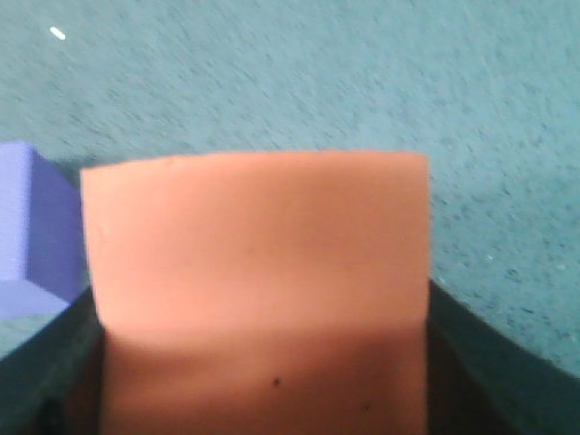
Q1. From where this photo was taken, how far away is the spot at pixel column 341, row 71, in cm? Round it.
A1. 31 cm

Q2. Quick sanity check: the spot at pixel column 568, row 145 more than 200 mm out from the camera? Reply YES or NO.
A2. YES

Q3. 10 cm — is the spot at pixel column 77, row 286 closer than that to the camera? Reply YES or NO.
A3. NO

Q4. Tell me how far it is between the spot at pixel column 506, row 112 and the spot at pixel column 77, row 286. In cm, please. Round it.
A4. 23 cm

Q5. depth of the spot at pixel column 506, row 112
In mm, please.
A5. 299 mm

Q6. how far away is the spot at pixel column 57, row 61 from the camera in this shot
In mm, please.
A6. 320 mm

